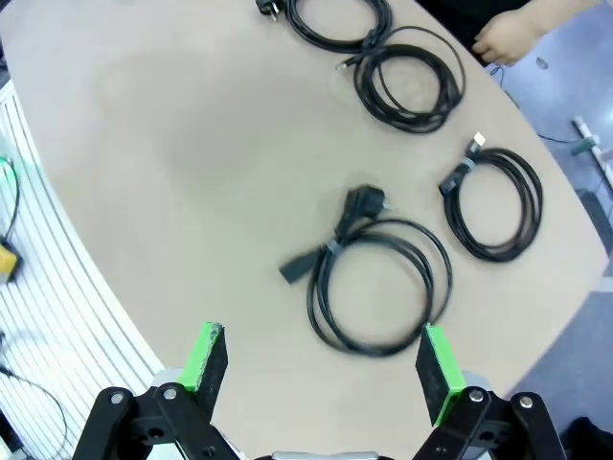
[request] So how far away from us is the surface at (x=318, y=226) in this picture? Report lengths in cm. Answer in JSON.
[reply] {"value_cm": 40.5}
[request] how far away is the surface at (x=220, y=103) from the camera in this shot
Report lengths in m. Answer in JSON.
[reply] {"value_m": 0.416}
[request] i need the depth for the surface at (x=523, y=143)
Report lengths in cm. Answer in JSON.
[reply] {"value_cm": 42.2}
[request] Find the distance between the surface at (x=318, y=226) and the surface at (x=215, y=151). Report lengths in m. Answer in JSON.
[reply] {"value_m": 0.157}
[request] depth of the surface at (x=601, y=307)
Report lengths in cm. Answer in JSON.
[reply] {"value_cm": 130.0}
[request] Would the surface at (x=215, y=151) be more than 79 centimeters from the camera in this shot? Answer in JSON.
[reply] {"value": false}
